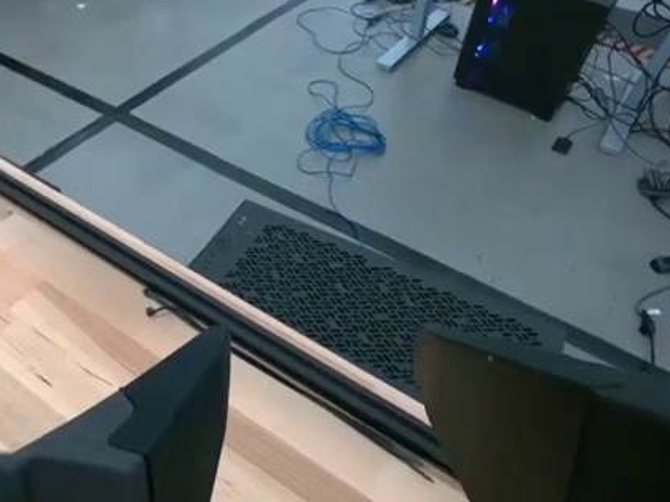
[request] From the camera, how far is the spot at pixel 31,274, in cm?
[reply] about 49.4 cm
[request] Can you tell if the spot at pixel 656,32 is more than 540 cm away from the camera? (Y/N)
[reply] N
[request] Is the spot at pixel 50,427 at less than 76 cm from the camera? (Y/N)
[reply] Y
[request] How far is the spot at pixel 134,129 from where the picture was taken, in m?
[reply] about 1.990 m
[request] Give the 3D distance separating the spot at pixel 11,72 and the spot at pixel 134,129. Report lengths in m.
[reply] about 0.738 m
